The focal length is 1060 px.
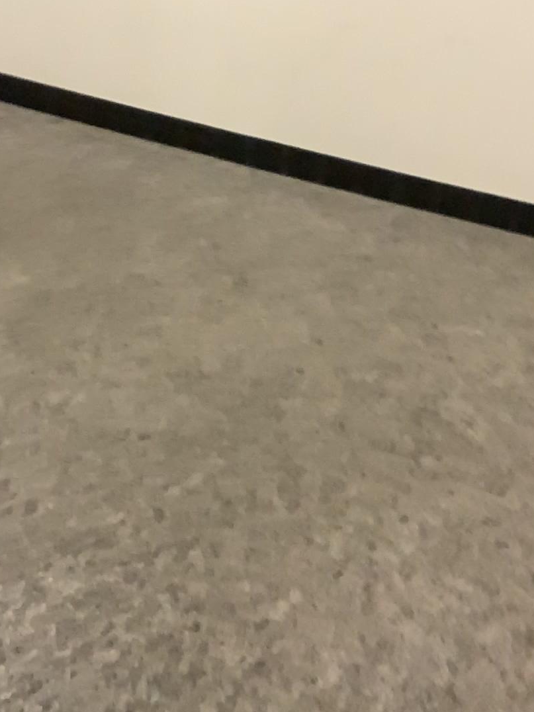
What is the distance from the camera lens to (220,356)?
2.32 metres

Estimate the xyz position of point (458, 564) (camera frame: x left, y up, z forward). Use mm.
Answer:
(-350, -381, 1987)

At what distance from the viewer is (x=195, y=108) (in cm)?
267

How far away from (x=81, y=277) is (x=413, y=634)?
113 centimetres

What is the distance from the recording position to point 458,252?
259 cm

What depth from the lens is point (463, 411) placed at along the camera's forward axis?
2.24m

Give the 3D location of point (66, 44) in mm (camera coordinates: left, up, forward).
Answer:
(519, 808, 2675)

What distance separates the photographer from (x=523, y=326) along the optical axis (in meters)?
2.42

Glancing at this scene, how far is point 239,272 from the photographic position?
2519 millimetres

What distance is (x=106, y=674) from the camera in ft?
5.93

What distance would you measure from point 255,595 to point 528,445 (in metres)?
0.66

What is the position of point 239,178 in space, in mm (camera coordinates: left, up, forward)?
(70, 468, 2760)

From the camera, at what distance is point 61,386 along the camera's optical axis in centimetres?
224

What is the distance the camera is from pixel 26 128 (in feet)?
9.39

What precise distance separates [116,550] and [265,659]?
343 millimetres
